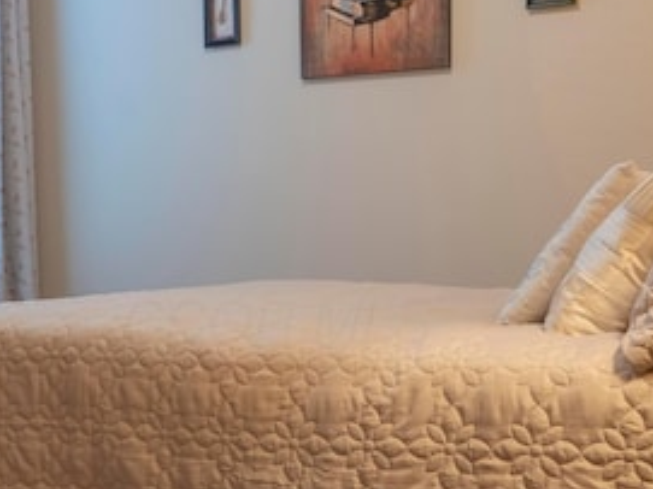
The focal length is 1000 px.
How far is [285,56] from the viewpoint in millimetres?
4019

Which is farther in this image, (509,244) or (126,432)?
(509,244)

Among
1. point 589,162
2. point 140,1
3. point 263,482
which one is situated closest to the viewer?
point 263,482

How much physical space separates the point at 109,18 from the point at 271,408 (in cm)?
312

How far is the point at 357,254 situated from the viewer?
3.91 metres

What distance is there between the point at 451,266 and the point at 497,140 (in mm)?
481

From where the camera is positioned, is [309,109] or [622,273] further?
[309,109]

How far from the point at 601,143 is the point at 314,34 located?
1.16m

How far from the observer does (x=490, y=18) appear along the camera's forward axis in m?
3.68

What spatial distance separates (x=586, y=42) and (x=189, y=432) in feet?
7.86

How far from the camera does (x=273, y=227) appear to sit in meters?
4.06

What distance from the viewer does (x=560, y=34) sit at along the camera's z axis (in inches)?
141

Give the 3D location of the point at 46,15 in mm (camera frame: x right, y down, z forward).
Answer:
(-1257, -1022, 4538)

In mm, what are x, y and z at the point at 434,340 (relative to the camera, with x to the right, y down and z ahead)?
(176, 159, 1645)

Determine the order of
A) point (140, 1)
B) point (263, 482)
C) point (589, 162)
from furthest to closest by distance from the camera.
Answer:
point (140, 1) > point (589, 162) > point (263, 482)

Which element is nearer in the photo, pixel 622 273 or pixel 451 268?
pixel 622 273

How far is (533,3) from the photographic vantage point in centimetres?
360

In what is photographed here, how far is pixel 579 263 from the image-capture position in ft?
5.81

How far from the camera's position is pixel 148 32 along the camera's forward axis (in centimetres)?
429

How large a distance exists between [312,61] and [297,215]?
60 centimetres

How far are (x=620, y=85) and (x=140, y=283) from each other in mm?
2100

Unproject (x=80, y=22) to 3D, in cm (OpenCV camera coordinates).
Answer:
(-108, -97, 444)

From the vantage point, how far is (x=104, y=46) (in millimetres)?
4387
